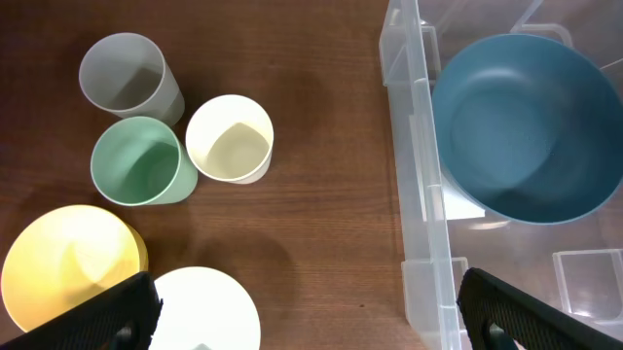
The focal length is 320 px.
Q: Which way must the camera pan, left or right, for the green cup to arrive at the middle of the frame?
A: Left.
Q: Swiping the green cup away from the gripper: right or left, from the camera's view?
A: Left.
